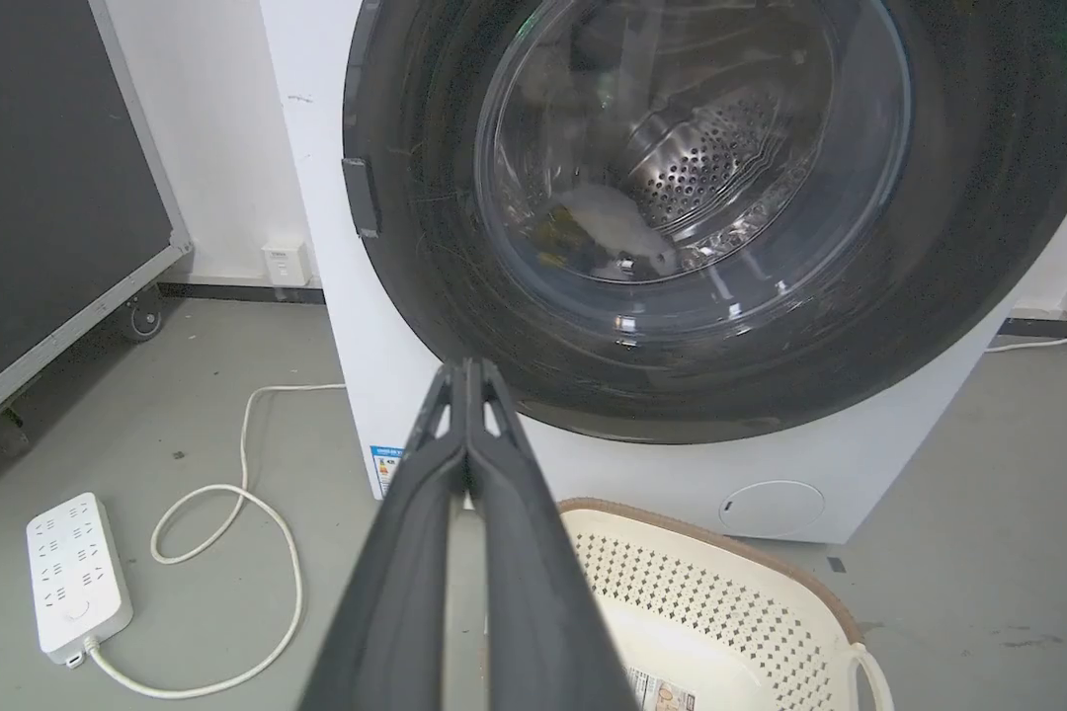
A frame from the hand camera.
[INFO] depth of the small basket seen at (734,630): 502 mm
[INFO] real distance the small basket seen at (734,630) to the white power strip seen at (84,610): 758 mm
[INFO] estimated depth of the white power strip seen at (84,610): 570 mm
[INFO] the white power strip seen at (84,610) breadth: 110 mm
